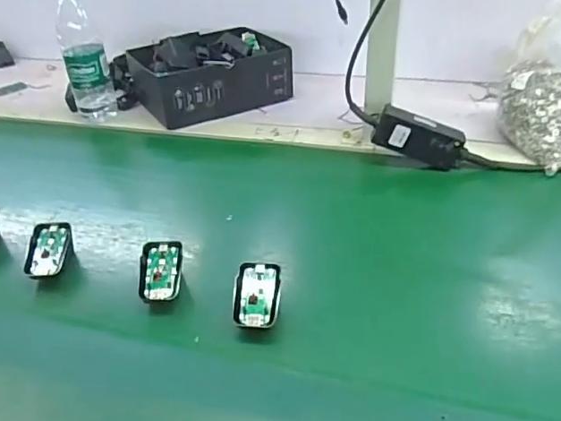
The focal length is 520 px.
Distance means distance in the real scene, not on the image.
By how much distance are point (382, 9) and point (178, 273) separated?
0.417 meters

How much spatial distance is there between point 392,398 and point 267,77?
58.6 centimetres

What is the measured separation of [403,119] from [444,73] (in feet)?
1.216

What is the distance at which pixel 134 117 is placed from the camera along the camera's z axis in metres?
0.907

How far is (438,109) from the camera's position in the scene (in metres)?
0.905

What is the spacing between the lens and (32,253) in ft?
1.888

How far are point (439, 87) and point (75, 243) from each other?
695mm

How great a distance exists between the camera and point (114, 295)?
1.887ft

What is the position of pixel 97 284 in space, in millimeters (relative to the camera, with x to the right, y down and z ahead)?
(-209, 85, 591)

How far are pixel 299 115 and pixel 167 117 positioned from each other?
220 mm

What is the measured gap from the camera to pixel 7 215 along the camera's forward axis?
0.677 meters

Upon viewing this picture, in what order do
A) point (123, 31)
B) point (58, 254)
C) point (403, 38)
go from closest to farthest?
point (58, 254) < point (403, 38) < point (123, 31)

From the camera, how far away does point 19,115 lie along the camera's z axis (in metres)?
0.898

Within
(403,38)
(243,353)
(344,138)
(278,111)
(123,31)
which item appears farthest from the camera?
(123,31)

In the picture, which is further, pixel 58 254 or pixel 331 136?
pixel 331 136

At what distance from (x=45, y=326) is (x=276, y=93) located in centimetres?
55.3

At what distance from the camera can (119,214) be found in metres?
0.678

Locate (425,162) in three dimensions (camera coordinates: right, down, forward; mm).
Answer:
(197, -65, 727)

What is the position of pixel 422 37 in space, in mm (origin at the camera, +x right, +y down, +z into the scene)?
(267, -326, 1002)

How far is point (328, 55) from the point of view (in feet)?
3.405

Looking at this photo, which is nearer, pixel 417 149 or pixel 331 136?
pixel 417 149

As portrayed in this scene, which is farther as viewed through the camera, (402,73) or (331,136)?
(402,73)

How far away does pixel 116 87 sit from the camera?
0.940 meters
